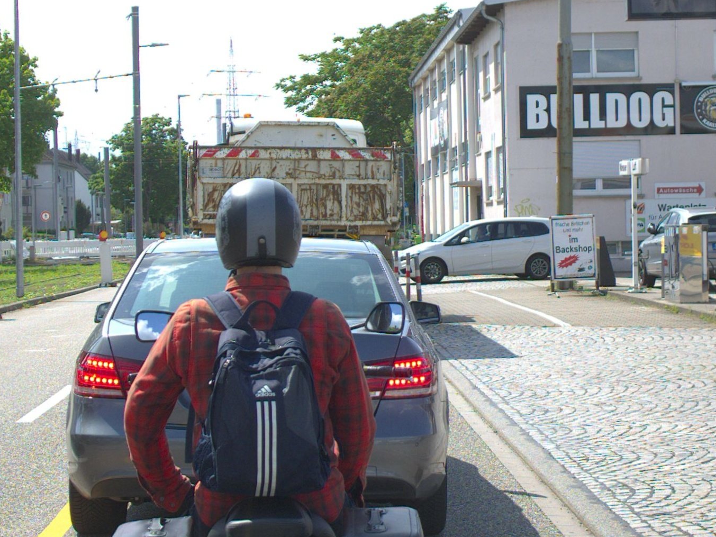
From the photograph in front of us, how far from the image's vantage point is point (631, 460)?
37.9ft

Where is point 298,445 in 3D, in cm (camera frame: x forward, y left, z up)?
(457, 15, -44)

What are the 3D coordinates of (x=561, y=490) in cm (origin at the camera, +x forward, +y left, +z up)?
(1065, -119, -129)

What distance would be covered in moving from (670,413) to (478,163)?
50052mm

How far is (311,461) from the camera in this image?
14.9ft

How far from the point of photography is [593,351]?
2087cm

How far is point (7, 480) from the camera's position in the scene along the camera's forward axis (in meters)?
11.0

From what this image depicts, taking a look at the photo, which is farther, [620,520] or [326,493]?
[620,520]

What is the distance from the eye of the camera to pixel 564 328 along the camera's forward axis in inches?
976

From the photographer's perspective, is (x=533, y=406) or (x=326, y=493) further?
(x=533, y=406)

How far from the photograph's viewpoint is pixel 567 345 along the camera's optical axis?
21.8 metres

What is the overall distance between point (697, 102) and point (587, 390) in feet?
114

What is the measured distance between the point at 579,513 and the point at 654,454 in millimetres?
2034

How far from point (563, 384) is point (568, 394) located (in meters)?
1.22

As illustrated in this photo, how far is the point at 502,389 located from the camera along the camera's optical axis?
16.5m

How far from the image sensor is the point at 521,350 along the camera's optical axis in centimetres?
2131

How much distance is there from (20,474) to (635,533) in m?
4.10

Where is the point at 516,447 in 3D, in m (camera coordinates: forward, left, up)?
(12.79, -1.12, -1.25)

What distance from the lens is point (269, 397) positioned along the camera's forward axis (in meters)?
4.62

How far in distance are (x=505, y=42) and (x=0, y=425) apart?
4162 centimetres

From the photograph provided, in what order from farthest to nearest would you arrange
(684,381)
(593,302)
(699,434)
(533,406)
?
(593,302) > (684,381) > (533,406) > (699,434)

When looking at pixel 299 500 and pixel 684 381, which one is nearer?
pixel 299 500

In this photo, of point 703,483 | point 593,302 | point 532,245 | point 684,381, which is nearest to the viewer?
point 703,483
